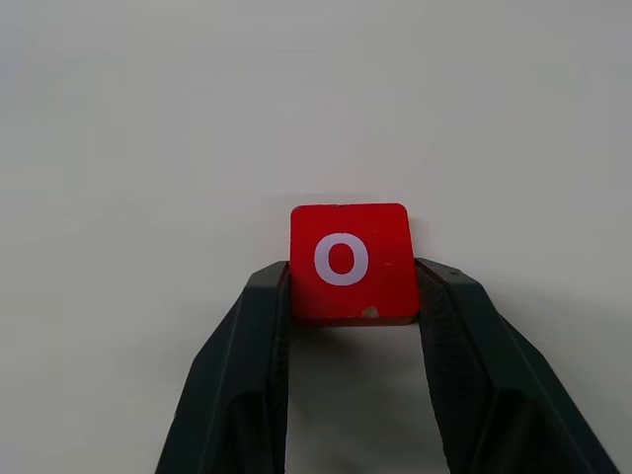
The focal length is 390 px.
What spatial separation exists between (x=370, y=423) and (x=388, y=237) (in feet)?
0.143

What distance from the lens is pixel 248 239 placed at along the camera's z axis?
0.373 feet

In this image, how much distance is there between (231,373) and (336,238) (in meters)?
0.044

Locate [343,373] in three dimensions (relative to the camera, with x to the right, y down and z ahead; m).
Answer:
(0.008, 0.034, 0.098)

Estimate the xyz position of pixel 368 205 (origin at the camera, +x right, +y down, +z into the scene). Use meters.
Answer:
(0.014, -0.008, 0.097)

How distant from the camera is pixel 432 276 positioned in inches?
3.33

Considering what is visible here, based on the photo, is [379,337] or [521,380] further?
[379,337]

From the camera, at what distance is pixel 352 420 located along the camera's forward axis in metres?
0.090

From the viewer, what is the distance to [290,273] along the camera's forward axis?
0.092m

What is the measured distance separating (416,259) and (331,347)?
3.2cm

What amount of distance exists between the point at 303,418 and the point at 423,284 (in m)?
0.042

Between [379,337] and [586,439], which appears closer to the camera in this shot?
[586,439]

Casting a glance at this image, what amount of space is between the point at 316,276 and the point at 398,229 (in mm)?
23

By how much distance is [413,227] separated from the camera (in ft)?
0.379

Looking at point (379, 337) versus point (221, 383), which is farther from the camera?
point (379, 337)

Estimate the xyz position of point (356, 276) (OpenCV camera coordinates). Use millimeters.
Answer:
(11, 9, 91)

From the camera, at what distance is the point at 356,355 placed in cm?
10.1

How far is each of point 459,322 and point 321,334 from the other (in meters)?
0.044

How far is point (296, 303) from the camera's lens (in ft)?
0.297

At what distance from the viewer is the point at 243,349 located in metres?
0.064

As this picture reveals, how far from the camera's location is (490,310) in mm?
69
